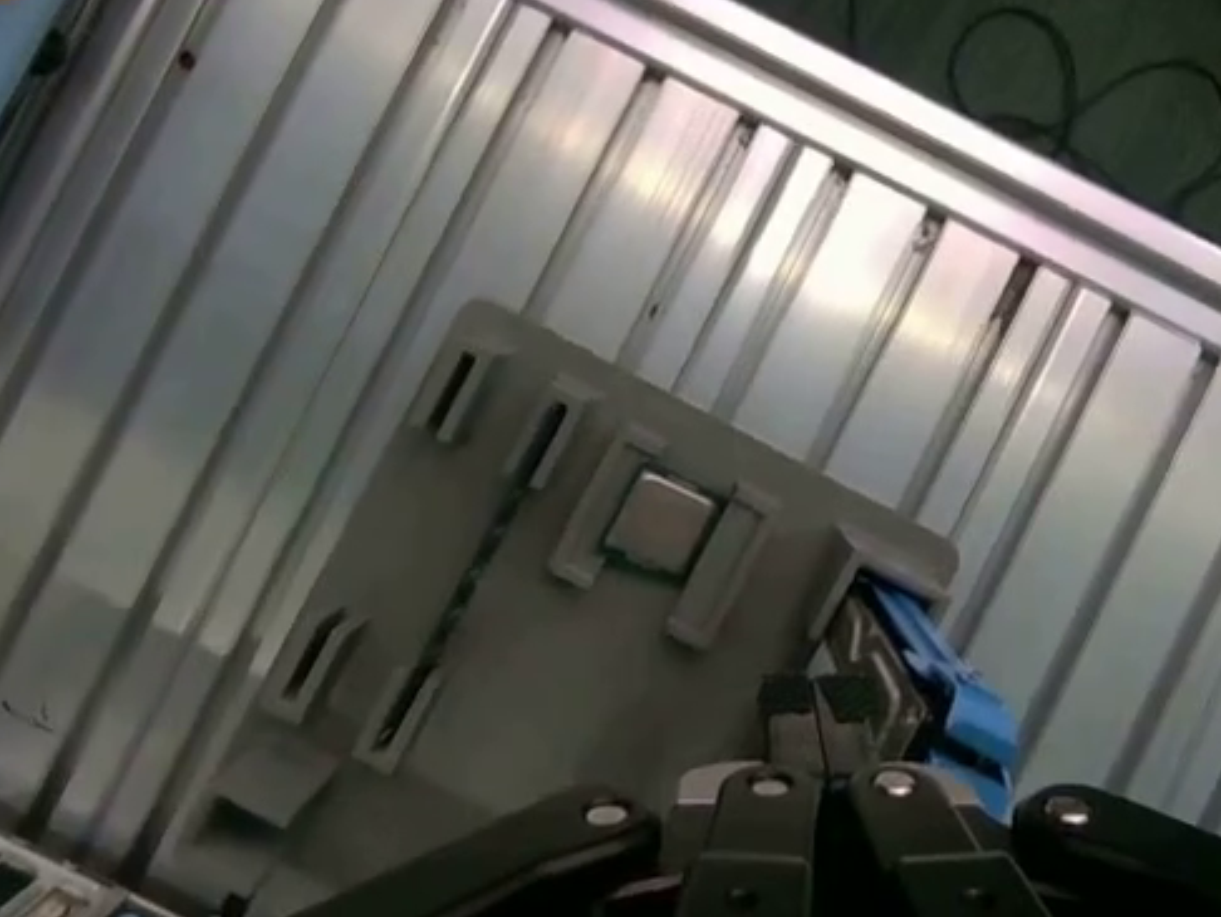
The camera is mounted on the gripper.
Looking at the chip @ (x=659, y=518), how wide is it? about 0.031m
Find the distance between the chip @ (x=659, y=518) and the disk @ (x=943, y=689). about 0.151m
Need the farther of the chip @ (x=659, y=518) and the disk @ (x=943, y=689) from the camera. the chip
